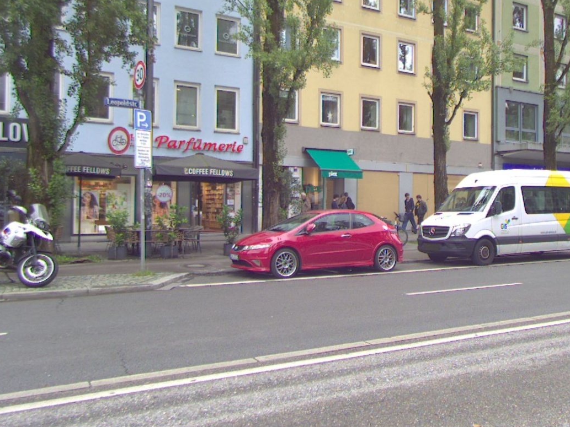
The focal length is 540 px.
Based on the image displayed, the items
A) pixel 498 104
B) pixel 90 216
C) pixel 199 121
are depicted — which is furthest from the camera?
pixel 498 104

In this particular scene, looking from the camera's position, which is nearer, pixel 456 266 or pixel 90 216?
pixel 456 266

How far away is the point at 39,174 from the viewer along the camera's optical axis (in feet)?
47.0

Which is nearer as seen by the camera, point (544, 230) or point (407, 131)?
point (544, 230)

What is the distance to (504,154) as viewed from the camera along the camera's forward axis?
30.1 meters

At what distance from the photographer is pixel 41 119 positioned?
14084 millimetres

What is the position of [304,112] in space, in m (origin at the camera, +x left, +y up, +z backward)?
(-0.93, 4.44, -24.57)

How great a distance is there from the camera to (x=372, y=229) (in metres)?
12.7

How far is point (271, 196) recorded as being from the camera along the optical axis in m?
17.2

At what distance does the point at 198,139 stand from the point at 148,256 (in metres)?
8.77

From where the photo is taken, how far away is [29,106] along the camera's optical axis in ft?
45.1

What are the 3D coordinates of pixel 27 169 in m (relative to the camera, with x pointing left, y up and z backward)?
(6.46, 1.07, -14.19)

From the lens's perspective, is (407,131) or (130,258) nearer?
(130,258)

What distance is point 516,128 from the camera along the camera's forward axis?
100 feet

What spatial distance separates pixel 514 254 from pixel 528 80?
19.0 meters

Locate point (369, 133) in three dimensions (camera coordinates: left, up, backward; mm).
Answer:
(-4170, 3735, -26107)

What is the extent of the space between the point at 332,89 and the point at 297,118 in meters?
2.36

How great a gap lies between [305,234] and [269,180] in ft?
18.2

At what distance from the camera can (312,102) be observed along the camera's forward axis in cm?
2475

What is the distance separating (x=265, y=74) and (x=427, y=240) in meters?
6.98

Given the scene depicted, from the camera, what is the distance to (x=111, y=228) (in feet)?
48.2

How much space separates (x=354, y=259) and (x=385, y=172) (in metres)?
14.8

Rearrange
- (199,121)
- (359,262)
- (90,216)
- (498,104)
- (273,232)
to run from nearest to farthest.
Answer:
(273,232), (359,262), (199,121), (90,216), (498,104)
